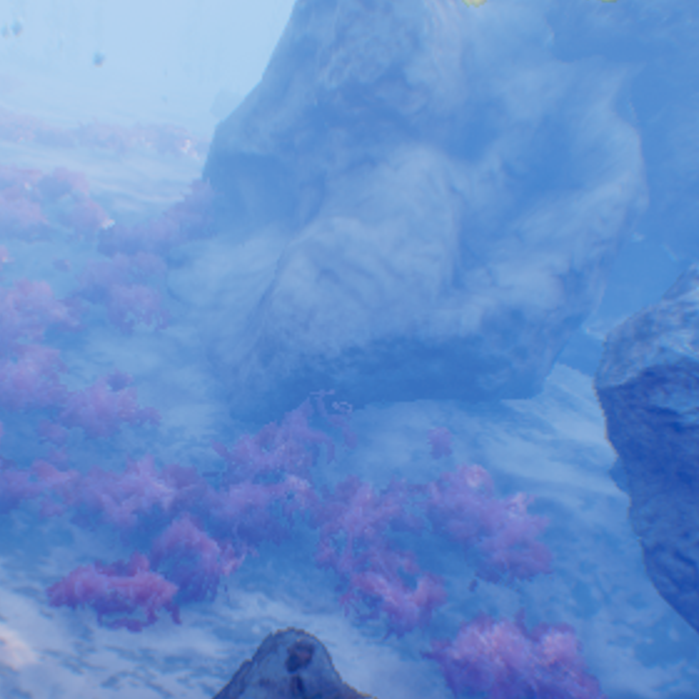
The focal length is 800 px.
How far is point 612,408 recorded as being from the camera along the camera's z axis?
31.9 feet

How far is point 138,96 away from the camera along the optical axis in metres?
42.5

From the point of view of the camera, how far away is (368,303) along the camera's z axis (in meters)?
12.9

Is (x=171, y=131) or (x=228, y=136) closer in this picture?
(x=228, y=136)

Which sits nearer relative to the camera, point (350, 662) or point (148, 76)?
point (350, 662)

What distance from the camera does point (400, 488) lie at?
38.7ft

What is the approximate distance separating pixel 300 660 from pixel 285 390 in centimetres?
799

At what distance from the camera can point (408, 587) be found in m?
10.2

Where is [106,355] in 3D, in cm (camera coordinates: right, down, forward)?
(-430, 14, 1364)

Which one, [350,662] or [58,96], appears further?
[58,96]

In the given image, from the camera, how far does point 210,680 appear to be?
7477 mm

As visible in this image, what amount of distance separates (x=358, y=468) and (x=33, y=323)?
6222 millimetres

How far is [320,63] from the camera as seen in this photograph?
47.6ft

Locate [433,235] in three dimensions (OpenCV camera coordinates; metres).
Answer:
(1.29, -1.79, 13.50)

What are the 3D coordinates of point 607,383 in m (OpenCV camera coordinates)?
(2.96, 0.44, 9.71)

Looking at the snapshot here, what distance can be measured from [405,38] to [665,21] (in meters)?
4.39

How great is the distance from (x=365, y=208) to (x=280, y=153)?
308 centimetres

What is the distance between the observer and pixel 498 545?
10923mm

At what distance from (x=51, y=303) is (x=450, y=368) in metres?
7.00

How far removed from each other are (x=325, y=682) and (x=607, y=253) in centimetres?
1114

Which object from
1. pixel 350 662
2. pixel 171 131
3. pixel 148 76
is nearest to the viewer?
pixel 350 662

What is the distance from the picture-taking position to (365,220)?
1349cm

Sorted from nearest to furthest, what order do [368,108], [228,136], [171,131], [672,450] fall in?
[672,450], [368,108], [228,136], [171,131]
